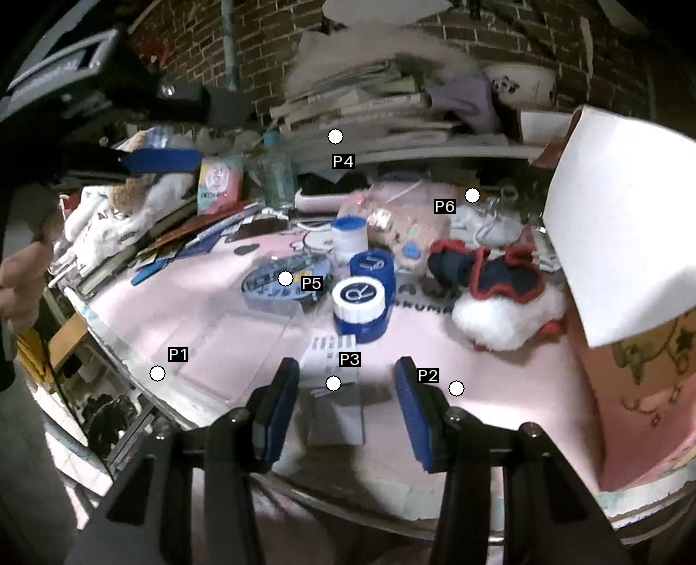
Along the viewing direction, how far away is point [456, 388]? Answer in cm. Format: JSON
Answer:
{"value_cm": 12.0}
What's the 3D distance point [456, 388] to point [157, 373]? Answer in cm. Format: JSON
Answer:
{"value_cm": 18.6}
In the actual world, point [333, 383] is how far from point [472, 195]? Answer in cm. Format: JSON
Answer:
{"value_cm": 28.8}
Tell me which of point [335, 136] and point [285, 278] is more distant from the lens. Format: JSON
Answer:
{"value": "point [335, 136]"}
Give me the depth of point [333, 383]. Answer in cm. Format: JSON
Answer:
{"value_cm": 11.4}
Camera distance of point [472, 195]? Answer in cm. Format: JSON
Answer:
{"value_cm": 28.8}
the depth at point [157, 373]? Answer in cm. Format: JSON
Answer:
{"value_cm": 14.3}
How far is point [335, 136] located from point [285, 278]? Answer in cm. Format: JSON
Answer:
{"value_cm": 25.9}
